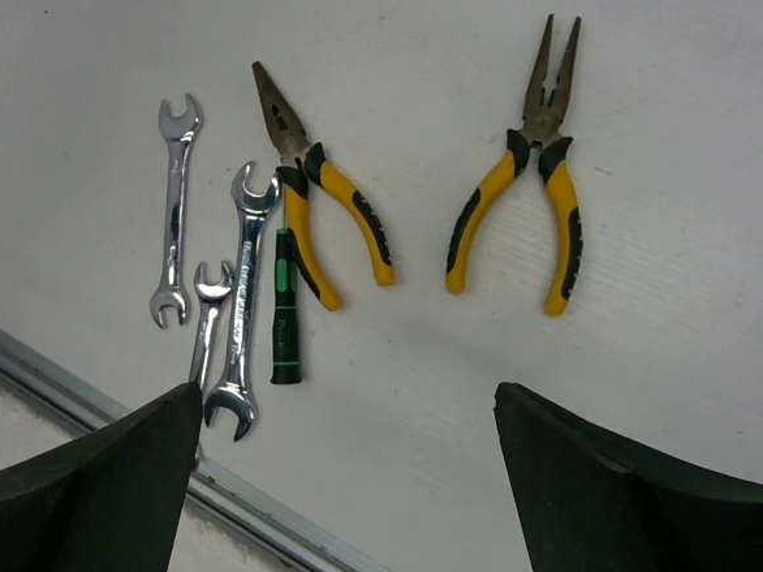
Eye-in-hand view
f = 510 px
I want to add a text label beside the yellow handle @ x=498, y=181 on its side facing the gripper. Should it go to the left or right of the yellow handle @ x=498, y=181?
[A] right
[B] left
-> B
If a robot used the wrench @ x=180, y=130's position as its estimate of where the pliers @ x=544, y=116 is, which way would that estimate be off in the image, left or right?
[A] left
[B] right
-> A
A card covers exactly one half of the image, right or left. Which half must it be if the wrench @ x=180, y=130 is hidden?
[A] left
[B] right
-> A
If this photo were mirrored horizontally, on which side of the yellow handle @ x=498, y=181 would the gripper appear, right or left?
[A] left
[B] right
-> B
